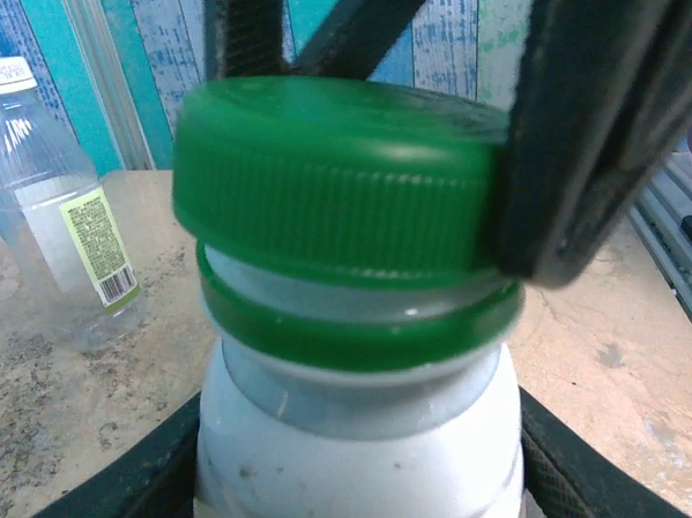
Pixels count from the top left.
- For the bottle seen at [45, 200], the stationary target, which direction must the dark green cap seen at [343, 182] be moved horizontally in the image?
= left
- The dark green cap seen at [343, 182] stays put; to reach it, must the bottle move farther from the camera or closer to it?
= closer
